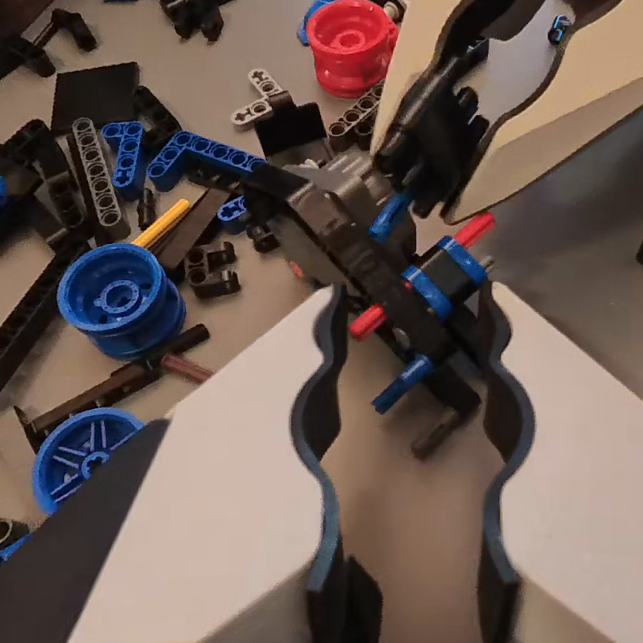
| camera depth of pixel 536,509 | 7.4 cm |
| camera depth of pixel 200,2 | 27.9 cm |
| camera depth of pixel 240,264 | 21.7 cm |
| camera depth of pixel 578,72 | 13.1 cm |
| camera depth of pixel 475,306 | 18.4 cm |
